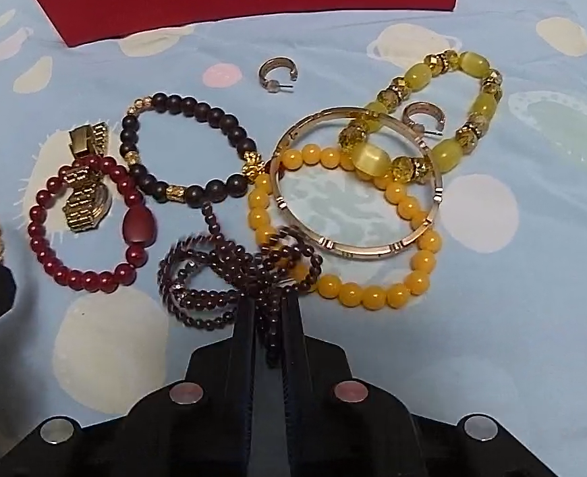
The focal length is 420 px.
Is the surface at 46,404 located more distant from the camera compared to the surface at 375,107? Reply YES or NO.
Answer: NO
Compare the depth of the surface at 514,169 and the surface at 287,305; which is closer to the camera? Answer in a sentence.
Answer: That would be the surface at 287,305.
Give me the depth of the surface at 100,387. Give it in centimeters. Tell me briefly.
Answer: 12.7cm from the camera.
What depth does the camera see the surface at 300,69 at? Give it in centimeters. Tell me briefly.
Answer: Approximately 17.8cm.
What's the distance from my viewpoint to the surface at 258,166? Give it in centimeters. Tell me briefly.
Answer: Depth: 15.4cm.
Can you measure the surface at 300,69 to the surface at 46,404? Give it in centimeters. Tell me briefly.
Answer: Roughly 17.5cm in a straight line.
